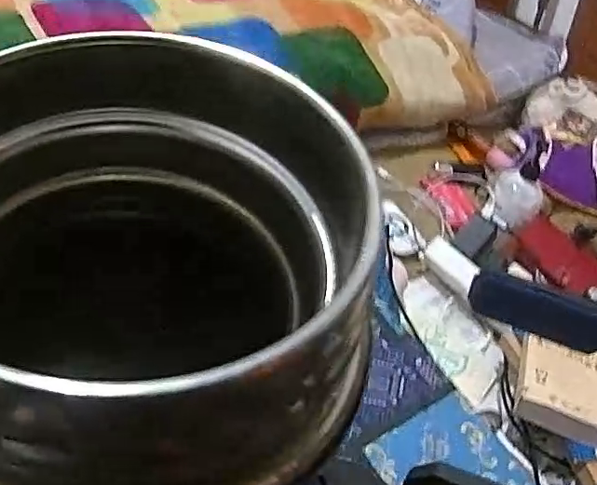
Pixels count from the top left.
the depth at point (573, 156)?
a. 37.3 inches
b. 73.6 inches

a. 37.3 inches

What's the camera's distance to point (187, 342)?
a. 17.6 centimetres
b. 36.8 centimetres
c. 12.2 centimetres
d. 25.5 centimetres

c. 12.2 centimetres

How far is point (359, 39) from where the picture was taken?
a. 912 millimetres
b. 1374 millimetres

a. 912 millimetres

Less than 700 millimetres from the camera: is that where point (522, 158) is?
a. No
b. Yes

a. No

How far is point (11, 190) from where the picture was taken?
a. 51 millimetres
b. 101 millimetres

b. 101 millimetres

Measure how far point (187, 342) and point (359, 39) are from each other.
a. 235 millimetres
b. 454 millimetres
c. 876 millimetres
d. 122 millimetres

c. 876 millimetres

